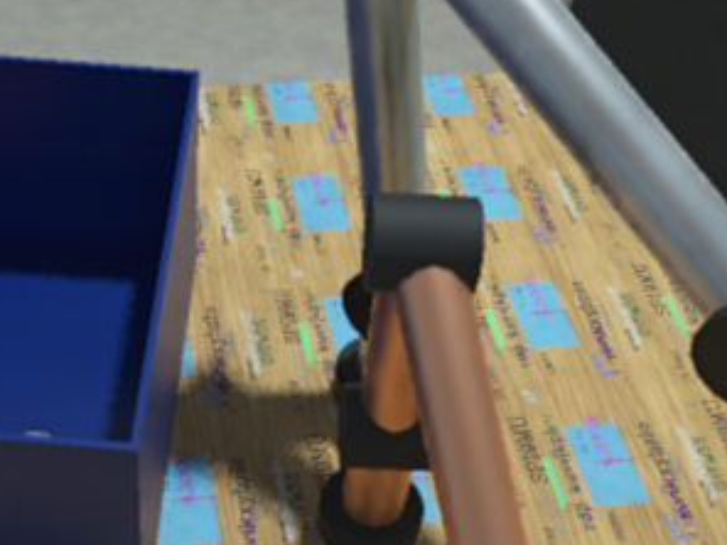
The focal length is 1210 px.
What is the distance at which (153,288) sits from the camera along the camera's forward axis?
1121mm

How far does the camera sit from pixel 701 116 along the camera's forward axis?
2.175 m

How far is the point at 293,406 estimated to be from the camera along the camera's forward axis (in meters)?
1.042

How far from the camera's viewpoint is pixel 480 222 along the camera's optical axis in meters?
0.754

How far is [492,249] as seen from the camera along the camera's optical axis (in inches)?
48.14

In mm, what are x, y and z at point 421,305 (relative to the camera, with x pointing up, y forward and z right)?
(-21, 750, 35)

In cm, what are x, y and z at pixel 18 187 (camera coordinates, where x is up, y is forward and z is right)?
(7.7, 107.9, -31.2)

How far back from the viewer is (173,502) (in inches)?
37.52

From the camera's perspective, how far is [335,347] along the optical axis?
110.0 centimetres

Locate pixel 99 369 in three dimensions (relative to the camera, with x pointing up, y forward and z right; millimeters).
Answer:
(-84, 1040, -231)

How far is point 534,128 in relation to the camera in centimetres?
137.8

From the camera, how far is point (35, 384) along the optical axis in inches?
40.11
